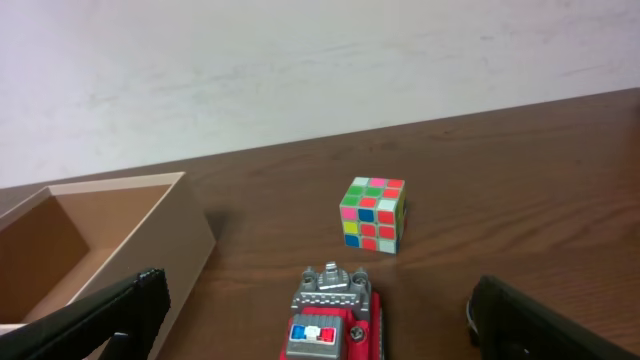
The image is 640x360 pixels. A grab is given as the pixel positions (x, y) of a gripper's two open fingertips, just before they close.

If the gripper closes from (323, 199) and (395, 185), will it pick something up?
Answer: No

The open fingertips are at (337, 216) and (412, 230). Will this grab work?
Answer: Yes

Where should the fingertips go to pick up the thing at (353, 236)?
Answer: [[334, 226], [412, 204]]

